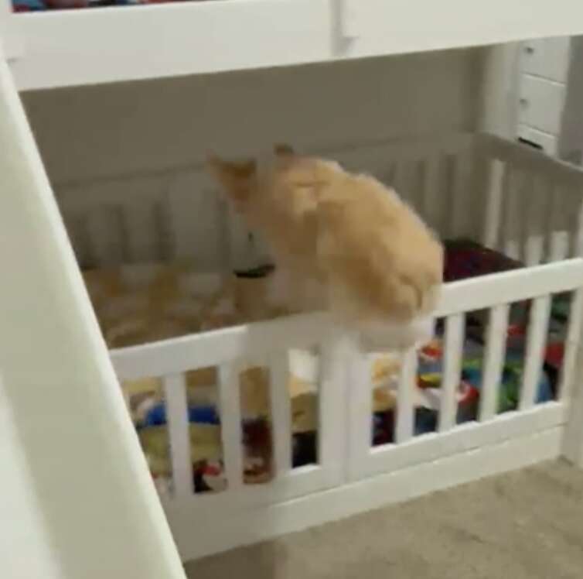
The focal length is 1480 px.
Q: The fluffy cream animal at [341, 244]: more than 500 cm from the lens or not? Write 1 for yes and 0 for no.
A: 0
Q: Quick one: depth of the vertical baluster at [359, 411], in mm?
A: 2883
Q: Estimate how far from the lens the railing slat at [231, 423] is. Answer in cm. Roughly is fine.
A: 276
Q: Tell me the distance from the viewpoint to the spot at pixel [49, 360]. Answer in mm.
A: 2006
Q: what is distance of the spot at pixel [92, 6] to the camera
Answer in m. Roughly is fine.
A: 2.40
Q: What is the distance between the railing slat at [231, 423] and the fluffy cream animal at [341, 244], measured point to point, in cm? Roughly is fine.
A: 48
